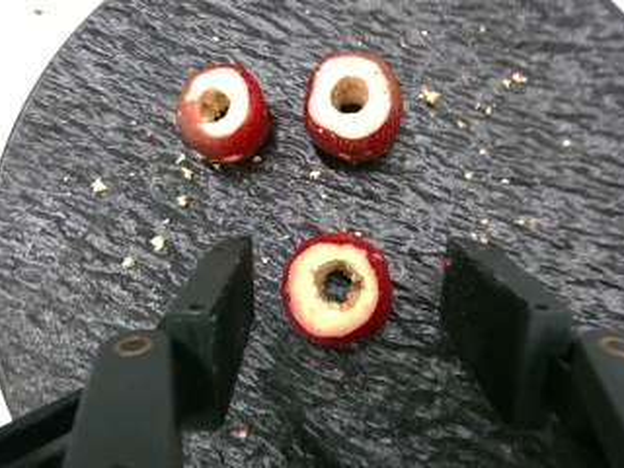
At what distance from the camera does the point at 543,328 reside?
66mm

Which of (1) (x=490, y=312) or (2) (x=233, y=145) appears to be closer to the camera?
(1) (x=490, y=312)

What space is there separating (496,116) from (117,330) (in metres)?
0.135

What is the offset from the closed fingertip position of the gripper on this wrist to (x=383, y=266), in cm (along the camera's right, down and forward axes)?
(1.0, 0.2, 0.1)

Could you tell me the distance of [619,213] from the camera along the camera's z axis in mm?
113

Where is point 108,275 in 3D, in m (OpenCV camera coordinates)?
(-0.066, 0.014, 0.138)

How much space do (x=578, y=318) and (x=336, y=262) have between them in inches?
2.59

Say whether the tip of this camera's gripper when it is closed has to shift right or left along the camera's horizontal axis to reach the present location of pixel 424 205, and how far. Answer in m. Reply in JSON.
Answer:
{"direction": "right", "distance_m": 0.025}

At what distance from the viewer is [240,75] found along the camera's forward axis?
12.6 cm

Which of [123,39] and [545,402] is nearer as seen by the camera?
[545,402]

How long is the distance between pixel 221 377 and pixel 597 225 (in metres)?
0.106

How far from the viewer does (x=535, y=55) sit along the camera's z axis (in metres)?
0.125

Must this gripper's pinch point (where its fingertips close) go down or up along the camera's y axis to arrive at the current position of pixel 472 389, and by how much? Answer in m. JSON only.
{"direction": "down", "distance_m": 0.036}

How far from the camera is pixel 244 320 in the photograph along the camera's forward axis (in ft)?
0.292

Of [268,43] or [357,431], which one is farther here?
[268,43]

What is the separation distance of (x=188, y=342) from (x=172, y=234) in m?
0.078

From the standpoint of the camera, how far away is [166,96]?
0.146 m

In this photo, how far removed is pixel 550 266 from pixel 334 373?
6.8 cm

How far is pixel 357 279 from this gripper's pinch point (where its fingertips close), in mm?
7

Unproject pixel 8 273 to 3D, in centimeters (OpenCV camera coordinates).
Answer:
(-9.6, 1.3, 13.4)

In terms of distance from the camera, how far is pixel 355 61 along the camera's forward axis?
11.9cm

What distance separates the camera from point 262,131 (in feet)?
0.428

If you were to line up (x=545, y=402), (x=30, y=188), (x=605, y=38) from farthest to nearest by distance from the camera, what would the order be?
(x=30, y=188) > (x=605, y=38) > (x=545, y=402)

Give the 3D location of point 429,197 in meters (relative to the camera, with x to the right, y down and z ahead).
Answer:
(0.036, -0.011, 0.129)

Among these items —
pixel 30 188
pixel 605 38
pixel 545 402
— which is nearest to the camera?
pixel 545 402

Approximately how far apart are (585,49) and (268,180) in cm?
10.1

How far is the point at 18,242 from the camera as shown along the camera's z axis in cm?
13.6
